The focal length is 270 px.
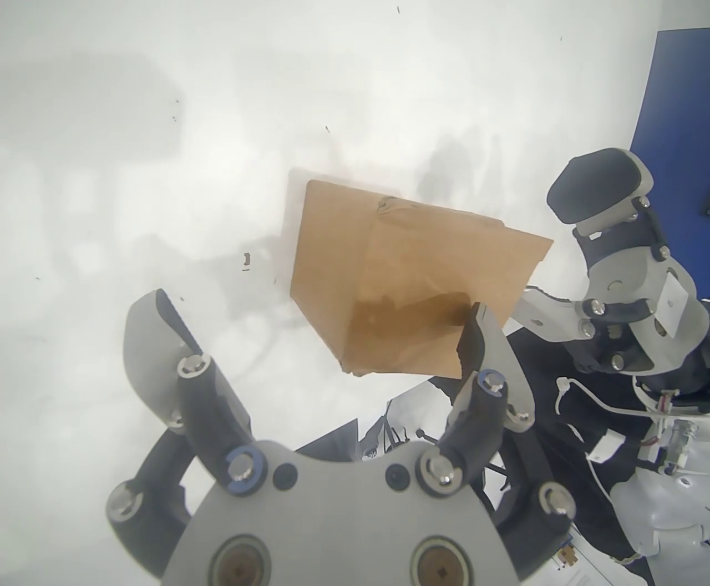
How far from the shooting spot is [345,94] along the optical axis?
14.9cm

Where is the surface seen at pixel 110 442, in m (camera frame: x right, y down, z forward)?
(-0.159, 0.101, 0.168)

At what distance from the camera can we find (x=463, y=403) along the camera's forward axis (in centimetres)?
7.8

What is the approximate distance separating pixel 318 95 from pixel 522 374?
0.17 meters

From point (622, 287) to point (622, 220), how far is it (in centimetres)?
4.6

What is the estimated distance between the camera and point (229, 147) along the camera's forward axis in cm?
13.4

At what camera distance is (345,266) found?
0.12 m

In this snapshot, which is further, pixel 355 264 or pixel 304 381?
pixel 304 381

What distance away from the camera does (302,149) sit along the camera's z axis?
15.1 centimetres

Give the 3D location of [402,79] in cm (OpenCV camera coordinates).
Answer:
(3.6, -13.3, 16.0)

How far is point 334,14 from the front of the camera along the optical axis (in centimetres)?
12.9

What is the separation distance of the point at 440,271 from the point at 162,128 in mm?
143

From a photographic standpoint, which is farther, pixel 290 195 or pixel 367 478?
pixel 290 195

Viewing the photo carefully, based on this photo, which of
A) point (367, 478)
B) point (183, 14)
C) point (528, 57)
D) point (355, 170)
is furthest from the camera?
point (528, 57)

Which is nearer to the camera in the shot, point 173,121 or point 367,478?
point 367,478

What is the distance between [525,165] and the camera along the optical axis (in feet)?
0.80

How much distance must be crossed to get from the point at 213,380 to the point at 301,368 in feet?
0.49

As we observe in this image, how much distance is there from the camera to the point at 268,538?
0.158 feet

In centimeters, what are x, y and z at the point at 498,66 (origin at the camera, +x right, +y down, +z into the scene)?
(11.5, -16.9, 18.5)

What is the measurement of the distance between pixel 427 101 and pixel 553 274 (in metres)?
0.33

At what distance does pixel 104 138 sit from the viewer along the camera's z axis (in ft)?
0.36

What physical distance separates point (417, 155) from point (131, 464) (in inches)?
12.02

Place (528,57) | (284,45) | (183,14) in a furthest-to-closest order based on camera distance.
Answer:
(528,57) > (284,45) > (183,14)
